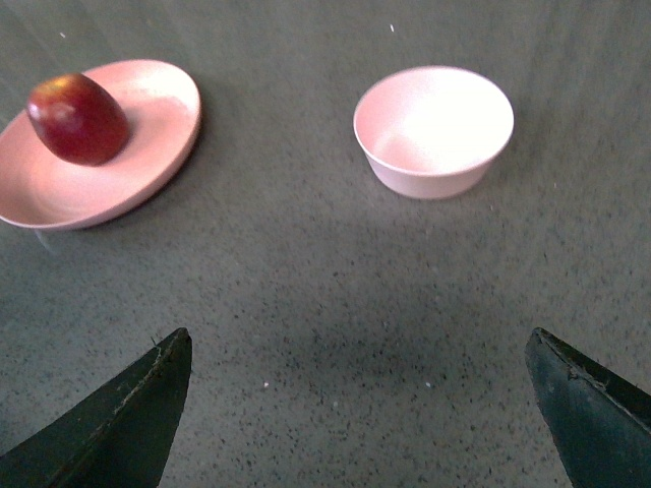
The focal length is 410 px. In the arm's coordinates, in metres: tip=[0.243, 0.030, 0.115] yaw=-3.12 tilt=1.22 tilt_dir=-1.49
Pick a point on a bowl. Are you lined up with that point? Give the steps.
Bowl: pixel (432, 126)
Spot straight below the gripper: (378, 475)
Offset right in the picture: about 0.070 m
Offset up in the picture: about 0.274 m
Picture right, in the arm's axes = (cos(yaw), sin(yaw)) = (cos(-3.12), sin(-3.12)) = (-1.000, -0.022)
Picture up, in the arm's axes = (-sin(yaw), cos(yaw)) = (0.022, -1.000)
Move = offset right * picture right + offset up * picture up = 0.070 * (-1.000, -0.022) + 0.274 * (0.022, -1.000) = (-0.064, -0.276) m
Goal = tip + move = (0.243, 0.030) + (-0.064, -0.276) = (0.179, -0.246) m
Distance to move = sqrt((-0.064)^2 + (-0.276)^2) = 0.283 m
Lined up (within 0.02 m)? 0.283 >= 0.02, so no
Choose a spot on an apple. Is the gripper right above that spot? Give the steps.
Apple: pixel (79, 122)
Spot straight below the gripper: (378, 475)
Offset right in the picture: about -0.248 m
Offset up in the picture: about 0.273 m
Picture right, in the arm's axes = (cos(yaw), sin(yaw)) = (cos(-3.12), sin(-3.12)) = (-1.000, -0.022)
Picture up, in the arm's axes = (-sin(yaw), cos(yaw)) = (0.022, -1.000)
Move = offset right * picture right + offset up * picture up = -0.248 * (-1.000, -0.022) + 0.273 * (0.022, -1.000) = (0.254, -0.268) m
Goal = tip + move = (0.243, 0.030) + (0.254, -0.268) = (0.497, -0.238) m
Distance to move = sqrt(0.254^2 + (-0.268)^2) = 0.369 m
Lined up (within 0.02 m)? 0.369 >= 0.02, so no
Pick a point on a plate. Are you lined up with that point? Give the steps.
Plate: pixel (48, 193)
Spot straight below the gripper: (378, 475)
Offset right in the picture: about -0.300 m
Offset up in the picture: about 0.240 m
Picture right, in the arm's axes = (cos(yaw), sin(yaw)) = (cos(-3.12), sin(-3.12)) = (-1.000, -0.022)
Picture up, in the arm's axes = (-sin(yaw), cos(yaw)) = (0.022, -1.000)
Move = offset right * picture right + offset up * picture up = -0.300 * (-1.000, -0.022) + 0.240 * (0.022, -1.000) = (0.305, -0.233) m
Goal = tip + move = (0.243, 0.030) + (0.305, -0.233) = (0.548, -0.203) m
Distance to move = sqrt(0.305^2 + (-0.233)^2) = 0.384 m
Lined up (within 0.02 m)? 0.384 >= 0.02, so no
